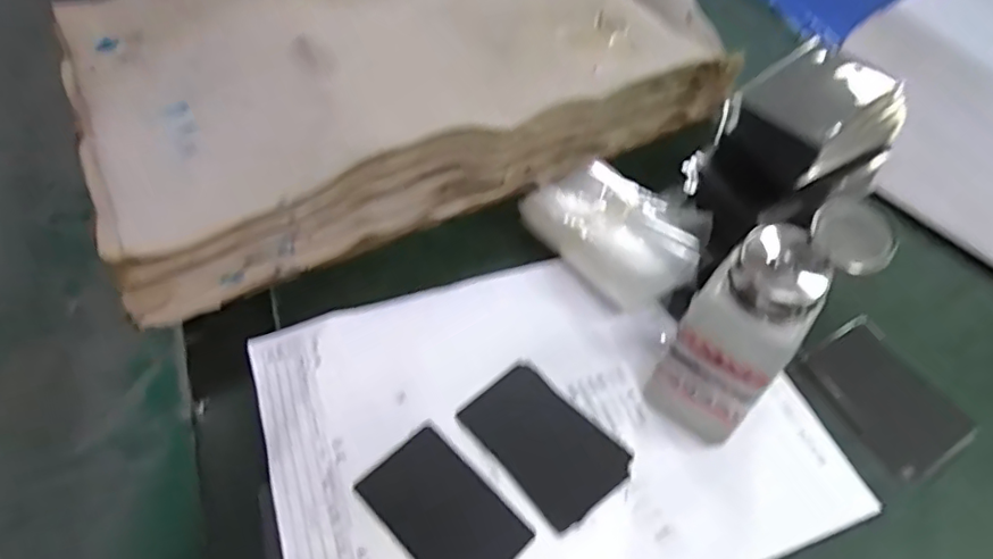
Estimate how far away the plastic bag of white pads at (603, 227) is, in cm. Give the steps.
Endpoints: (527, 194), (695, 276)
Real size ≈ 12.3 cm
Size in the image = sqrt((695 - 527)^2 + (276 - 194)^2) = 187 px
Focal length ≈ 640 px
Distance = focal length * real size / size in the image = 640 * 12.3 / 187 = 42.1 cm
